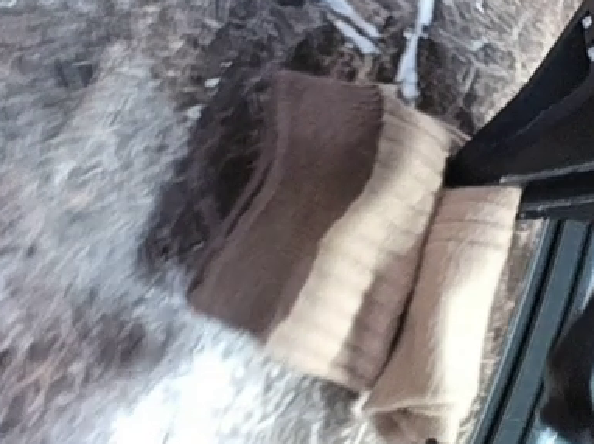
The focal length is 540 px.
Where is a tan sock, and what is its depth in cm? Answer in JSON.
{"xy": [308, 269], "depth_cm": 13.1}
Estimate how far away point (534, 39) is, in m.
0.211
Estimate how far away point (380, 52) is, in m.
0.159
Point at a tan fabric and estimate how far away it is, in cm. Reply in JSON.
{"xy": [422, 395], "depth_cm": 13.0}
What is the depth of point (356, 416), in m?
0.158
